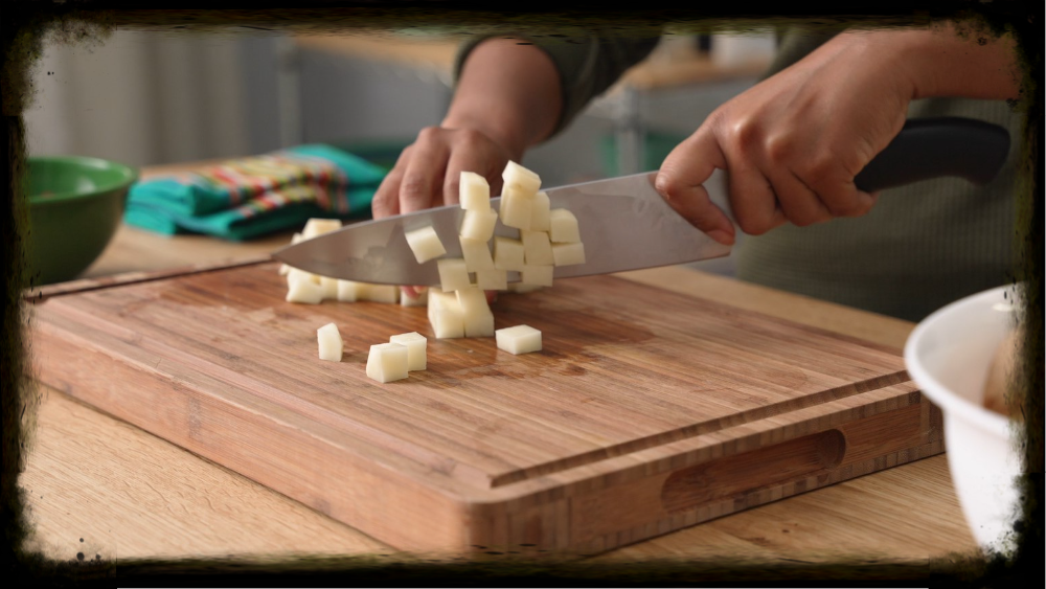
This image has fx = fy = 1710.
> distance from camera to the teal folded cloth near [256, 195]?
1038 mm
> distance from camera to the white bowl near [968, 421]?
542 mm
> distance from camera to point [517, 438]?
650 mm
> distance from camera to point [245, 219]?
1016 mm
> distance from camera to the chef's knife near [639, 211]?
790 mm
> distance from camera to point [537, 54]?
963 mm
